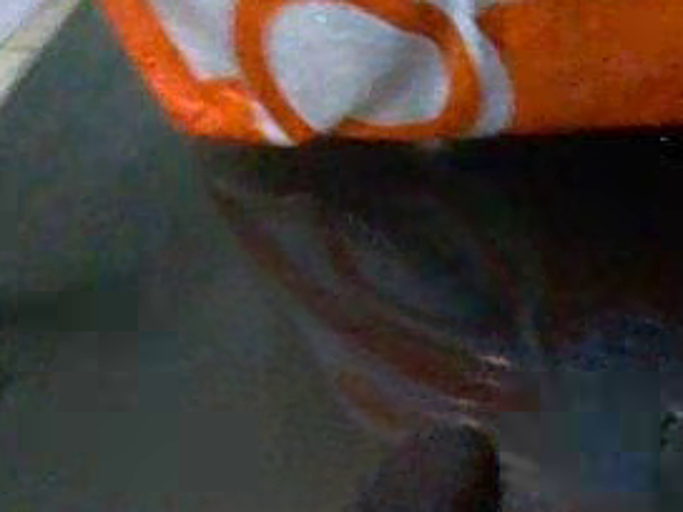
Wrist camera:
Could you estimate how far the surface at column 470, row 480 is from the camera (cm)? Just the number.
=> 8.1
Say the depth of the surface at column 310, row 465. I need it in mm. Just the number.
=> 195
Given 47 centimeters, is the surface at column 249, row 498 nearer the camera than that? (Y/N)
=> Y
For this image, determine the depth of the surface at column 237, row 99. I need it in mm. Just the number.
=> 229
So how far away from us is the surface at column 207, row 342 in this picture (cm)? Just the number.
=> 22.2
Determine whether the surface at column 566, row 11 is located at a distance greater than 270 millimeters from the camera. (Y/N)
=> N
